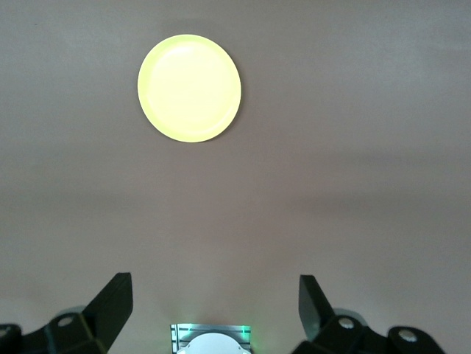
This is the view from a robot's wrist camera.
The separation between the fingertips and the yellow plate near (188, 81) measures 43.2 centimetres.
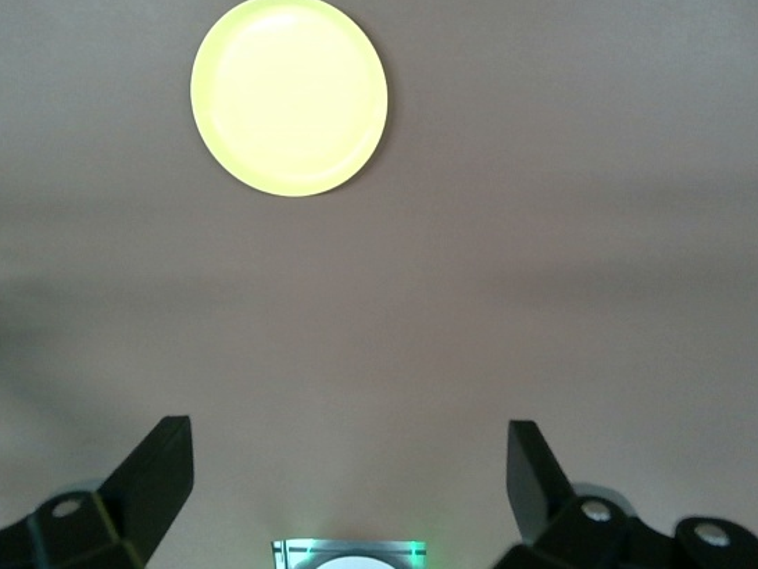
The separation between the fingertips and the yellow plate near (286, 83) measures 41.5 centimetres.
